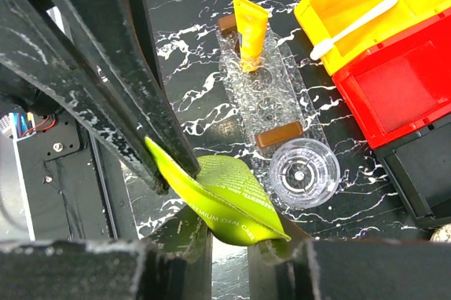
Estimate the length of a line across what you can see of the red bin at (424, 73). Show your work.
Actual span ≈ 12.0 cm
Opposite edges: (397, 35), (439, 118)
Span in the image = √((439 − 397)² + (118 − 35)²) = 93 px
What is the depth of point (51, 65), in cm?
6.4
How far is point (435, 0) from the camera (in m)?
0.428
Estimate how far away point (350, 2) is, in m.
0.491
